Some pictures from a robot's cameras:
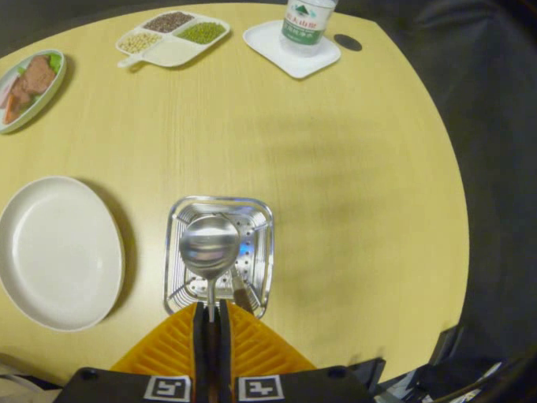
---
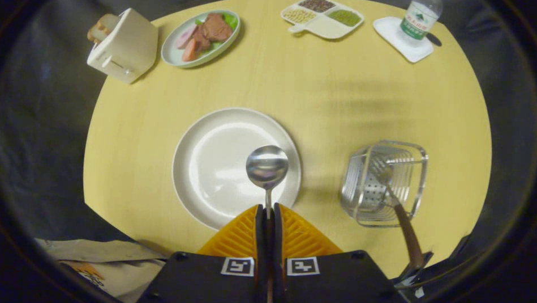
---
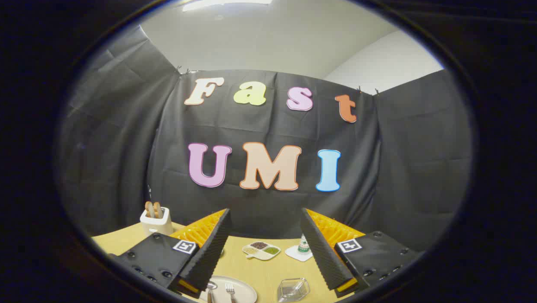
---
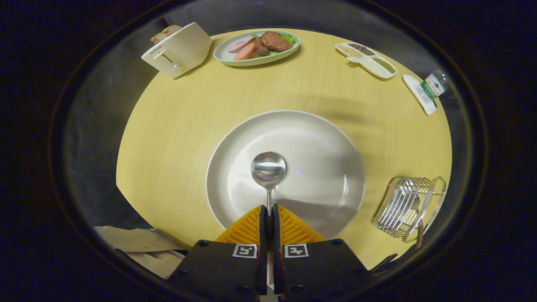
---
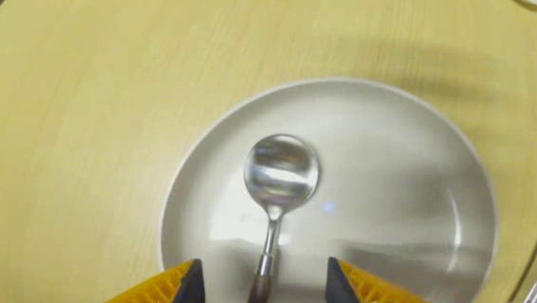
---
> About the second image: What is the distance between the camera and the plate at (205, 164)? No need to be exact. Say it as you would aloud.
thirty centimetres
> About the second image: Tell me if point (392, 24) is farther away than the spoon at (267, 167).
yes
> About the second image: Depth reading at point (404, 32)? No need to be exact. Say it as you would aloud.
twenty-two centimetres
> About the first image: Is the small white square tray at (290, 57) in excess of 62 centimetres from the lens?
no
